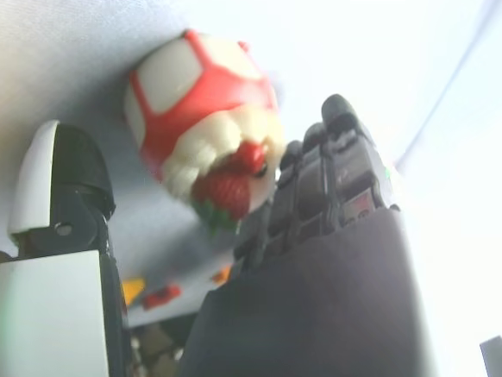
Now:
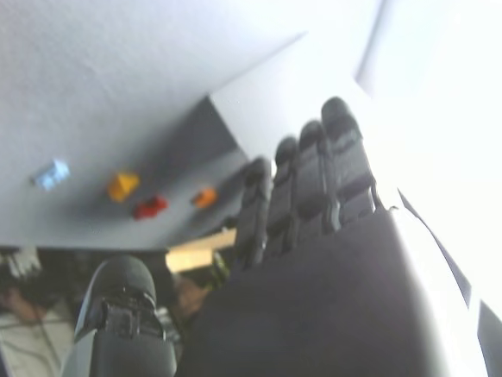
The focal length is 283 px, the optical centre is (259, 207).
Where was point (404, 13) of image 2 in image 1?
[476, 96]
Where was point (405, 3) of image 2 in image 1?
[480, 86]
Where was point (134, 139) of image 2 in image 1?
[136, 255]
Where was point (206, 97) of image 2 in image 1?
hidden
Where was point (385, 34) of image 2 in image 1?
[447, 115]
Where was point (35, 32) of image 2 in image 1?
out of view
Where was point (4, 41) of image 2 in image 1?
out of view
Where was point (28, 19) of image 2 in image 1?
out of view
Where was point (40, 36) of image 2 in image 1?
out of view
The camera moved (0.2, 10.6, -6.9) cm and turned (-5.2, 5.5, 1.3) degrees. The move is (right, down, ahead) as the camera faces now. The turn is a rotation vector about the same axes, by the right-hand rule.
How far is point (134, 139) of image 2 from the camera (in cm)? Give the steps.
In image 1: (136, 255)
Lens distortion: small
With the camera's turn undone = (136, 255) rotated by (5.2, -5.5, -1.3) degrees = (105, 234)
Disparity in y = 234 − 139 = 95 px
Pixels from centre = 234 − 207 = 27 px
Depth = (focal length × move down − pixels from centre × move ahead) / disparity = (283 × 10.6 − 27 × (-6.9)) / 95 = (2999.8 − (-186.3)) / 95 = 3186.1 / 95 = 33.5 cm
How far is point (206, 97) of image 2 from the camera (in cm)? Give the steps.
In image 1: hidden, so can't triangulate
Depth by eye ≈ 33.7 cm
